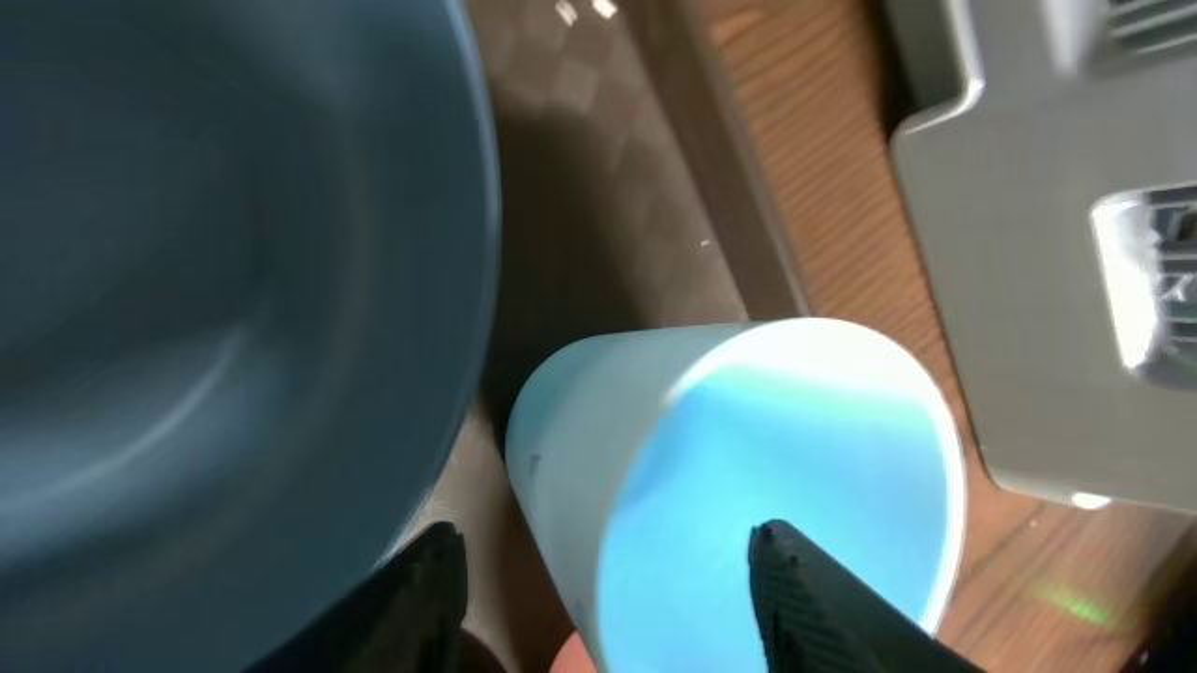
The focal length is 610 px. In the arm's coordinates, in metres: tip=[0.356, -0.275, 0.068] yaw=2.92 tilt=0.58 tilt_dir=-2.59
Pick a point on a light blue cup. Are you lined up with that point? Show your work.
Light blue cup: pixel (696, 430)
Where the gripper would land: (571, 529)
Error right in the picture ~ 0.053 m
Error up in the picture ~ 0.005 m
Picture right, in the arm's axes = (cos(yaw), sin(yaw)) = (cos(2.92), sin(2.92)) = (-0.976, 0.220)
Picture up, in the arm's axes = (-sin(yaw), cos(yaw)) = (-0.220, -0.976)
Move = error right * picture right + error up * picture up = 0.053 * (-0.976, 0.220) + 0.005 * (-0.220, -0.976) = (-0.053, 0.007) m
Target = tip + move = (0.356, -0.275) + (-0.053, 0.007) = (0.303, -0.268) m
Distance to move = sqrt((-0.053)**2 + 0.007**2) = 0.053 m
Lined up (within 0.02 m)? 0.053 >= 0.02, so no
